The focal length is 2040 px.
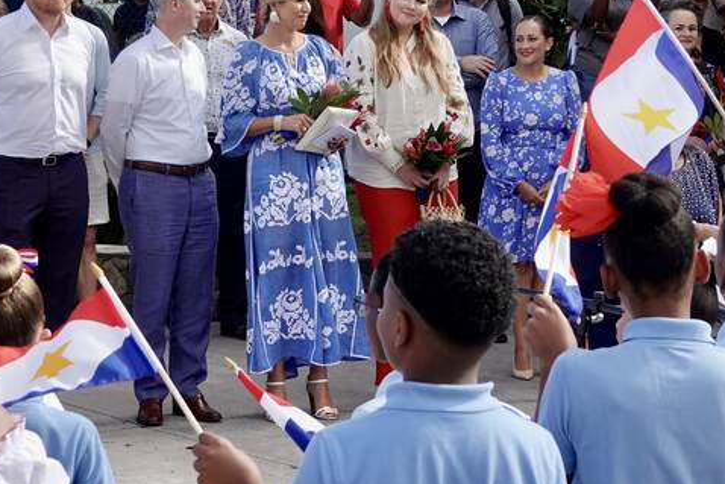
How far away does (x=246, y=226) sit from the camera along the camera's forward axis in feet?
30.3

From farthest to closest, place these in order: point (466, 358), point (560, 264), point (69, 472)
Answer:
1. point (560, 264)
2. point (69, 472)
3. point (466, 358)

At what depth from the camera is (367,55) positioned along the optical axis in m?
9.42

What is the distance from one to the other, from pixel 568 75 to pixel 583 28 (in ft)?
5.85

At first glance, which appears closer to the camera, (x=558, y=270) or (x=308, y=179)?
(x=558, y=270)

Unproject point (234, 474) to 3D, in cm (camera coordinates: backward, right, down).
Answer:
(-331, -21, 38)

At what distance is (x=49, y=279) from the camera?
9259mm

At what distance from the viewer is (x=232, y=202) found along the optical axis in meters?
11.4

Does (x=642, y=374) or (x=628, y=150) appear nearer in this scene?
(x=642, y=374)

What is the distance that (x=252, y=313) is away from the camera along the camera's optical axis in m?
9.24

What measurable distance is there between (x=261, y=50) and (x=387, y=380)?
5.80 metres

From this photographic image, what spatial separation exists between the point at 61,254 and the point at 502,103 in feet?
7.73

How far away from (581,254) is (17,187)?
2761mm

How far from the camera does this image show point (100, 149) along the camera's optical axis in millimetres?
10248

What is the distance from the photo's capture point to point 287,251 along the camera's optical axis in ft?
30.2

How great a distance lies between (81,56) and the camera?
9140 mm

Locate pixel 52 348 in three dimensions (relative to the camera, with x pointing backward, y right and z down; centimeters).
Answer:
(-429, -65, 22)

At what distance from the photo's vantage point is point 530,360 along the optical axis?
1010 centimetres

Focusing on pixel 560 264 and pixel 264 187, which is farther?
pixel 264 187

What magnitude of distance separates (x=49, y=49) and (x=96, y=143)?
0.75 m

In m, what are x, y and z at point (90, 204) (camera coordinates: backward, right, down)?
(-9.92, -1.31, -0.18)

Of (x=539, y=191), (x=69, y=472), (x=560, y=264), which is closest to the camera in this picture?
(x=69, y=472)

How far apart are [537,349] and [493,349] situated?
682 centimetres
